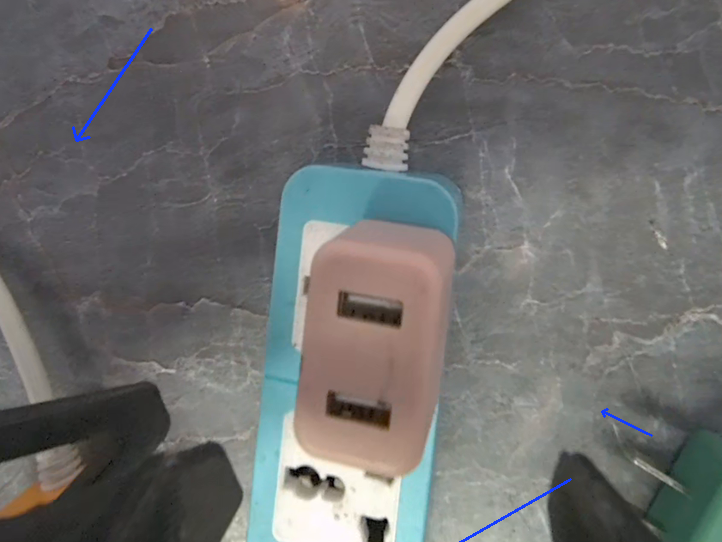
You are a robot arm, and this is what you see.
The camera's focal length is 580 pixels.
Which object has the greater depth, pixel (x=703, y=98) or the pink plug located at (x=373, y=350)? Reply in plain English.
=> Pixel (x=703, y=98), by depth.
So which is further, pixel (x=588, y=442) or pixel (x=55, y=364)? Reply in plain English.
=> Pixel (x=55, y=364) is the more distant one.
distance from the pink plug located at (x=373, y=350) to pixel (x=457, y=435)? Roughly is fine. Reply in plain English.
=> Around 9 centimeters.
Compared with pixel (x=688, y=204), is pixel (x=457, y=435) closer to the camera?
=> nope
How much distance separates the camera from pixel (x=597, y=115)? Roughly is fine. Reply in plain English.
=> 17 centimeters or so.
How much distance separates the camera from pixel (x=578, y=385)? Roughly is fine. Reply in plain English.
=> Pixel (x=578, y=385) sits about 18 centimeters away.
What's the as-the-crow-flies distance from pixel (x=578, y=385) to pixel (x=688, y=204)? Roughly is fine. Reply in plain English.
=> Around 6 centimeters.
